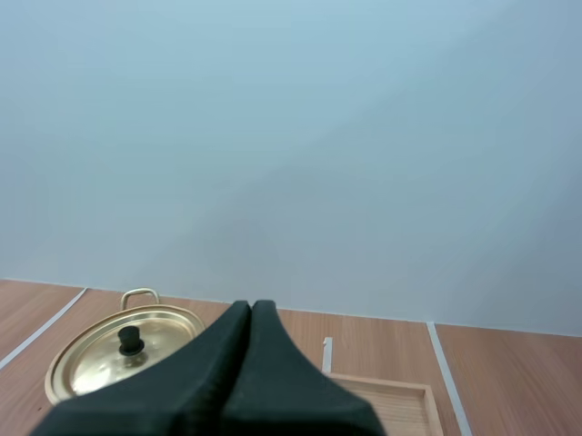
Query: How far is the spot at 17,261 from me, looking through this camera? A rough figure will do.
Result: Roughly 66 centimeters from the viewpoint.
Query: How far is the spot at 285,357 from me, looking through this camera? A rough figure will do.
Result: Roughly 8 centimeters from the viewpoint.
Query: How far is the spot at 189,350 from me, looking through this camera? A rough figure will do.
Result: Roughly 8 centimeters from the viewpoint.
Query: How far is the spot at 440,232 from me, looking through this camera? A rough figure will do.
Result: Roughly 52 centimeters from the viewpoint.
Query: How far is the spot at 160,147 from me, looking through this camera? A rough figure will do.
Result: Roughly 52 centimeters from the viewpoint.
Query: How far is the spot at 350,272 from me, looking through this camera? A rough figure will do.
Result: Roughly 56 centimeters from the viewpoint.
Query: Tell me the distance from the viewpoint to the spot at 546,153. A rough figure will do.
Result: Estimated at 45 centimeters.
